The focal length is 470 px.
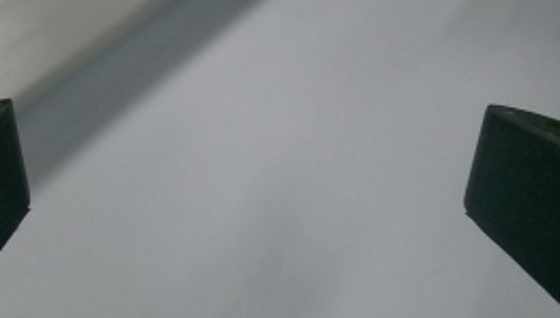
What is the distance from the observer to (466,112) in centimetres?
24.3

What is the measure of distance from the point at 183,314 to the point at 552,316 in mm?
135

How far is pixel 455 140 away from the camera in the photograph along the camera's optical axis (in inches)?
9.14

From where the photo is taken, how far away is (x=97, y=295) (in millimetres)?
175

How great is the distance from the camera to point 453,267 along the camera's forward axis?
0.641 ft

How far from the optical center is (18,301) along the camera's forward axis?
17.0cm

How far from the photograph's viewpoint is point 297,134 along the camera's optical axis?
227 mm

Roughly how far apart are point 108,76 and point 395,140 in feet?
0.50

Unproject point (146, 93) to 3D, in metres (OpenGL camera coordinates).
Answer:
(-0.070, 0.034, -0.236)

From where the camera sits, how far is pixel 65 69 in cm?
22.6

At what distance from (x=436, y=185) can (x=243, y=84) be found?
104 mm

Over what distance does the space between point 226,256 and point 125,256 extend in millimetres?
41

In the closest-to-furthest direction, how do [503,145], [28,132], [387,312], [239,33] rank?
1. [503,145]
2. [387,312]
3. [28,132]
4. [239,33]

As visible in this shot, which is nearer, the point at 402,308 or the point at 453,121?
the point at 402,308

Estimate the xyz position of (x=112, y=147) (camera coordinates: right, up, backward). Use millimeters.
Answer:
(-80, 6, -215)

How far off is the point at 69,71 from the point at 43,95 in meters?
0.02

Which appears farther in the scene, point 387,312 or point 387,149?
point 387,149

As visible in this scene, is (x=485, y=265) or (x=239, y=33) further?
(x=239, y=33)

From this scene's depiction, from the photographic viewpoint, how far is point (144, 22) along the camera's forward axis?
0.26 m

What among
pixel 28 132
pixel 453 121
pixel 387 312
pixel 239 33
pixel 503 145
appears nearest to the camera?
pixel 503 145

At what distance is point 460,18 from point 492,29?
18 millimetres

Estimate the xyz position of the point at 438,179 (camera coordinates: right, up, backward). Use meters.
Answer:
(0.069, -0.009, -0.219)

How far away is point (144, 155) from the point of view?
0.701 feet
